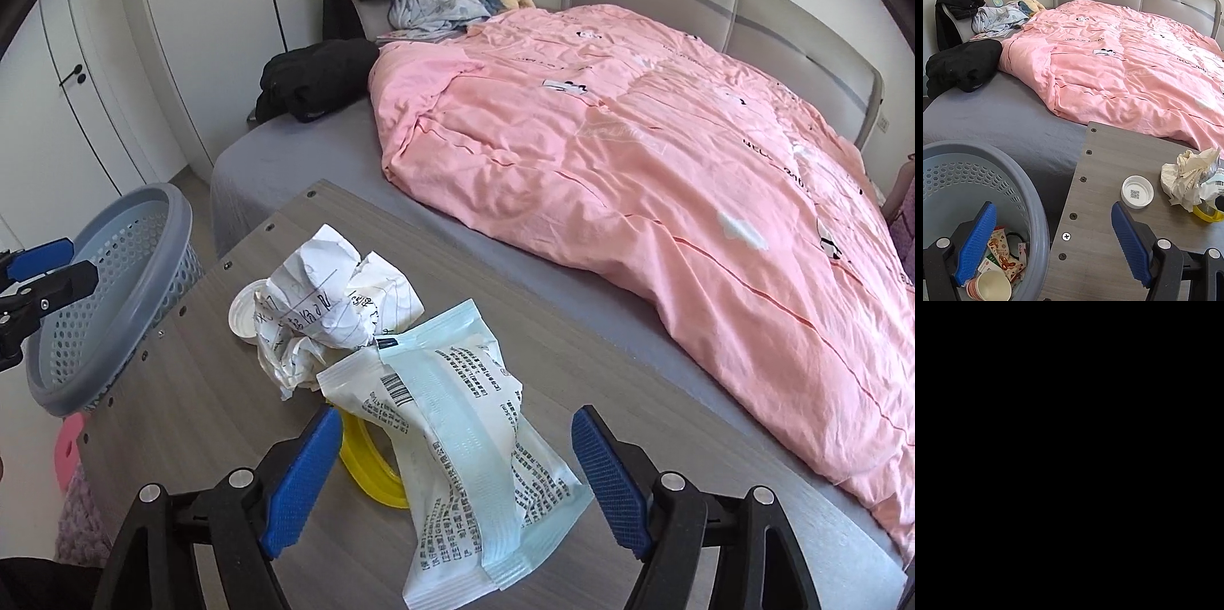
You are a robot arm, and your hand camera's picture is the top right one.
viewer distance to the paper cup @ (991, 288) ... 24.8 cm
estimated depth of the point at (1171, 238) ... 18.3 cm
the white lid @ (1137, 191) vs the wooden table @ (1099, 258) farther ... the white lid
